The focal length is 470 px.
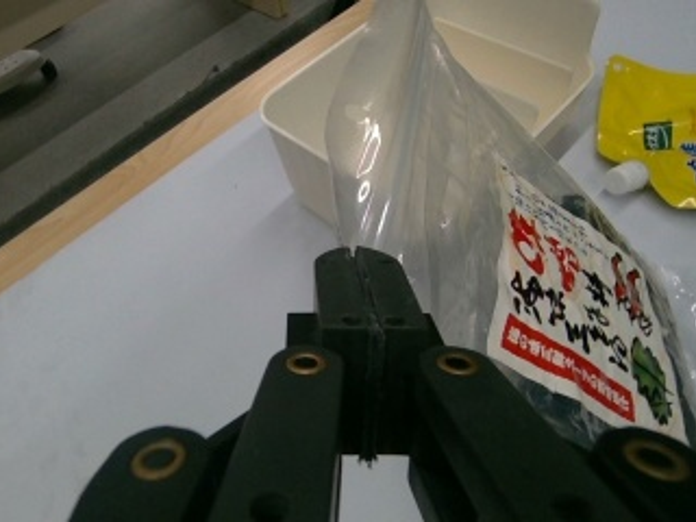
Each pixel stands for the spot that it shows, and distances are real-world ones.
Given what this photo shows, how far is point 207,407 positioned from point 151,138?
1245 mm

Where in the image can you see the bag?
(516, 251)

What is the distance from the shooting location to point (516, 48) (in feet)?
1.322

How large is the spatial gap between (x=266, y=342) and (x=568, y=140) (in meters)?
0.287

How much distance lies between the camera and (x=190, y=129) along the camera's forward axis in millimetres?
470

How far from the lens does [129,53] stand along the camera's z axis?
1592 mm

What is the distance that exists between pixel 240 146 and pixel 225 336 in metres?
0.186

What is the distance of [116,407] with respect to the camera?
0.974 feet

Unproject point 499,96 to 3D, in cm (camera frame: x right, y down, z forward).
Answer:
(13.3, -14.6, 43.1)

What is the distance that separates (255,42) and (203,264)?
1423mm

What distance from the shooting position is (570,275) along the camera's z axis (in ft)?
0.674

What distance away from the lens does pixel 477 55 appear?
0.431m

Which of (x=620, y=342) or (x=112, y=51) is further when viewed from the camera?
(x=112, y=51)

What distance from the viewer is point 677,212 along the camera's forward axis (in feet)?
1.144

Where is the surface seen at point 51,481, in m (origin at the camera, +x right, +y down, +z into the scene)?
(-0.183, 0.137, 0.274)

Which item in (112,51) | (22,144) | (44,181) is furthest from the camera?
(112,51)

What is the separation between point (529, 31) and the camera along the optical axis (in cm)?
38.7

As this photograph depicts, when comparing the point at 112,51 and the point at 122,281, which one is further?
the point at 112,51
